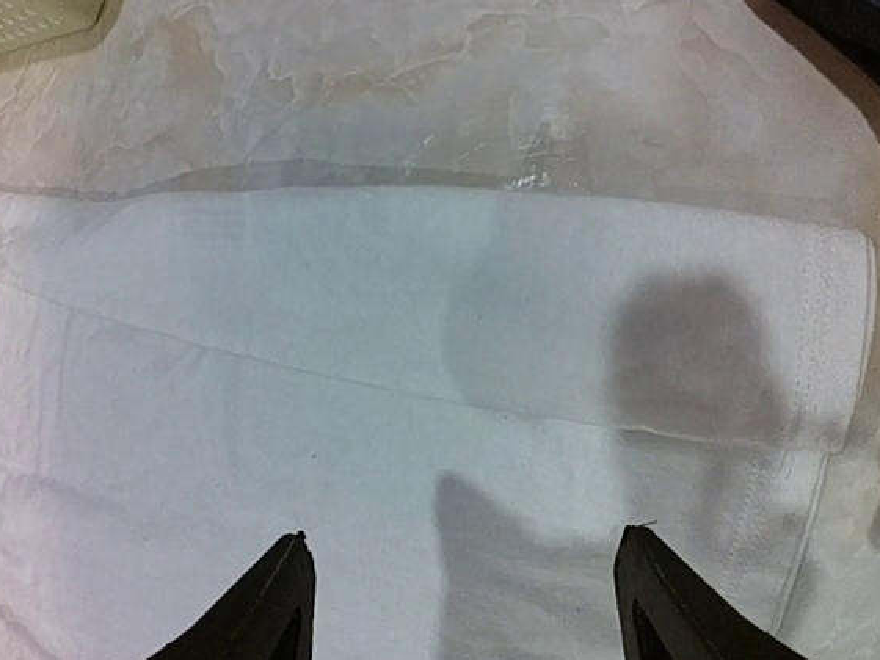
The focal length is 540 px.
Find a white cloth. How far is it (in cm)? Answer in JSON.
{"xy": [716, 326], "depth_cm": 13.8}
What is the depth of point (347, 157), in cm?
17.0
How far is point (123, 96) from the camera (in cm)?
20.5
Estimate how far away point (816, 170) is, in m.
0.130
